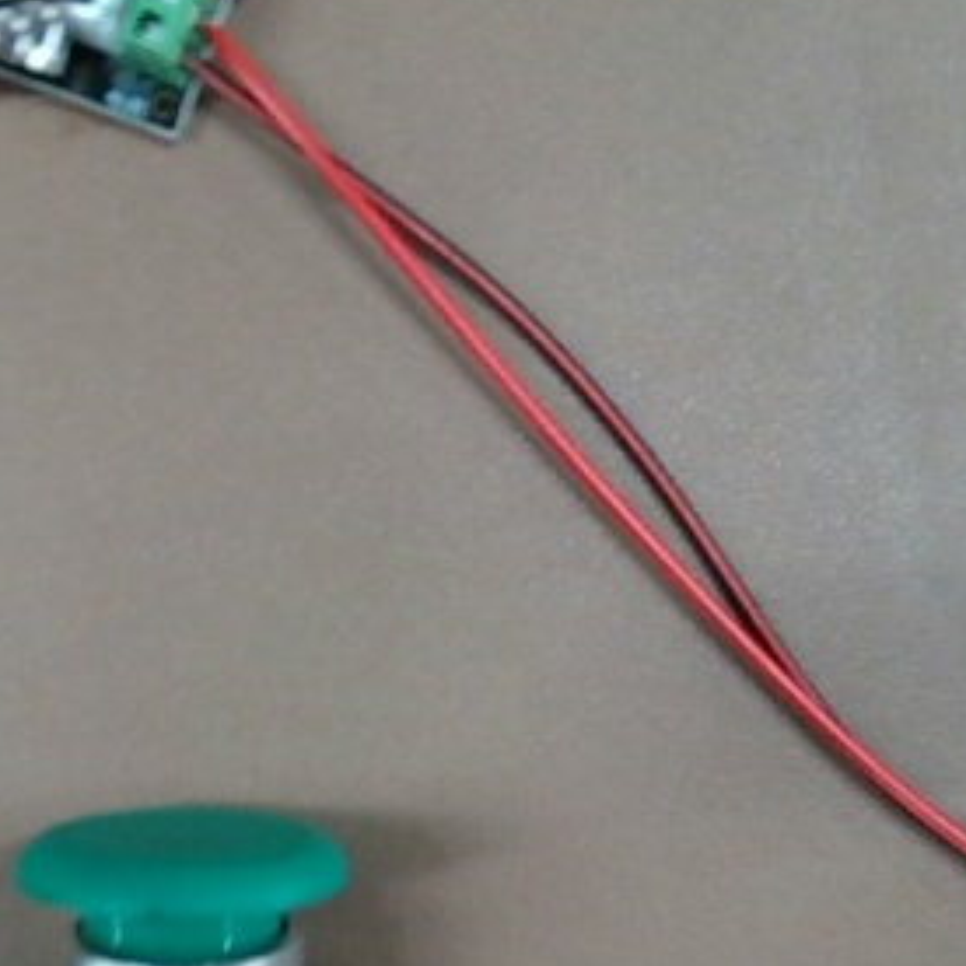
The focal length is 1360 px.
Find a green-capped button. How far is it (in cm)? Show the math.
Pixel: (187, 883)
Opposite edges: (19, 885), (341, 885)
Size in the image = 341 - 19 = 322 px
True size ≈ 3.6 cm
Distance = focal length × true size / size in the image = 1360 × 3.6 / 322 = 15.2 cm
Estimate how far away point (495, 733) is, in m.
0.176
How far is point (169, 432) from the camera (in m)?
0.176
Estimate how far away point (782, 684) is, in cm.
17.1
